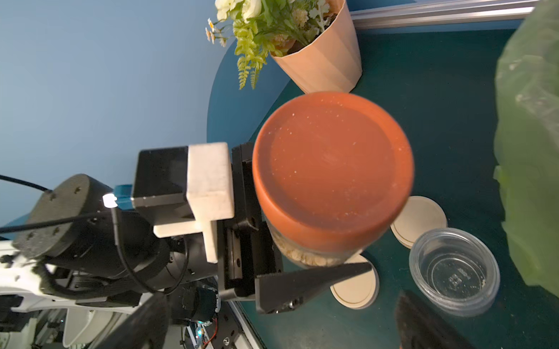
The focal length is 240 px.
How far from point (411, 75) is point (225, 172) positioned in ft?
1.854

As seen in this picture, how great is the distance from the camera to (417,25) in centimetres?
56.4

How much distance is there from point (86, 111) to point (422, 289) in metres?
0.729

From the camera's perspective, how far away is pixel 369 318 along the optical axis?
0.379 metres

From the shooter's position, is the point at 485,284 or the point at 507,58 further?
the point at 485,284

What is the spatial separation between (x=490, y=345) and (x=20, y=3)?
894 millimetres

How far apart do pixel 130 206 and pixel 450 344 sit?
14.2 centimetres

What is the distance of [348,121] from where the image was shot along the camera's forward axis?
0.355 ft

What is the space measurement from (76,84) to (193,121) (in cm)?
27.1

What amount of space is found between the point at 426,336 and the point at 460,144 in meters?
0.439

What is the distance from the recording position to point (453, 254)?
0.334m

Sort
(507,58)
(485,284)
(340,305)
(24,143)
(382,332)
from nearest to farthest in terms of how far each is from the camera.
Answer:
(507,58) → (485,284) → (382,332) → (340,305) → (24,143)

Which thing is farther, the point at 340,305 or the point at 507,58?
the point at 340,305

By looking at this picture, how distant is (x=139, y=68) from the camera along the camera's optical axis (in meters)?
0.579

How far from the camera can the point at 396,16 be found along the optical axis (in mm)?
543

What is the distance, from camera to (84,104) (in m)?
0.547

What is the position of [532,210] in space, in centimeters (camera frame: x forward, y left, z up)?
(15.0, -15.4, -2.1)

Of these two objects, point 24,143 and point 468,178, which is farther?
point 24,143

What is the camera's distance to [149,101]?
61.8 cm

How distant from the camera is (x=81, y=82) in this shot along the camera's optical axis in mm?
528

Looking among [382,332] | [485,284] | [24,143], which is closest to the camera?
[485,284]

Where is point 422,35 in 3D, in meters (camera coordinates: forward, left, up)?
(0.563, -0.335, 0.304)

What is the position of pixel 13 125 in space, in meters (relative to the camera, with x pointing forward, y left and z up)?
(0.492, 0.563, 0.096)
